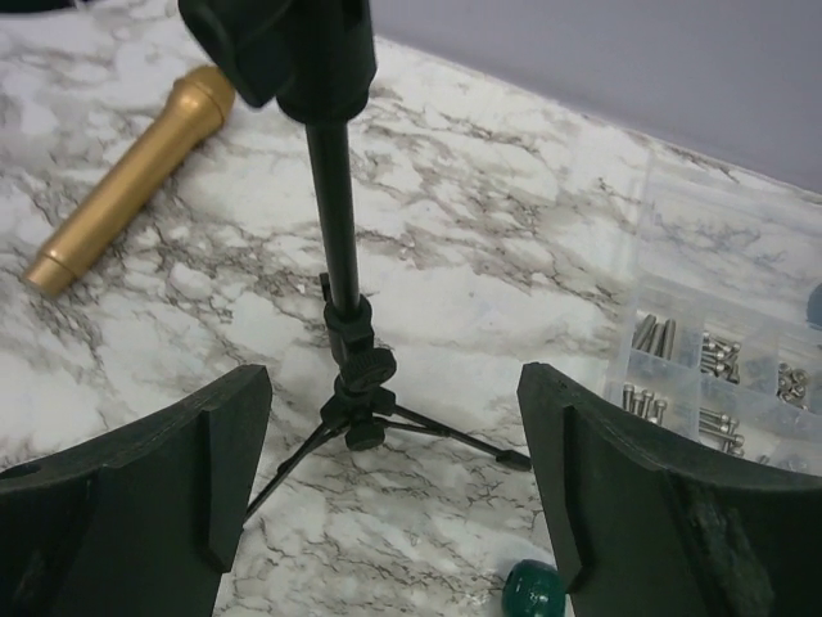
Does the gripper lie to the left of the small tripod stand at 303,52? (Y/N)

N

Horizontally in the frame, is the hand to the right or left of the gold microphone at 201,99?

right

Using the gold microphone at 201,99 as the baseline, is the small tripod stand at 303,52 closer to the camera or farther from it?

closer

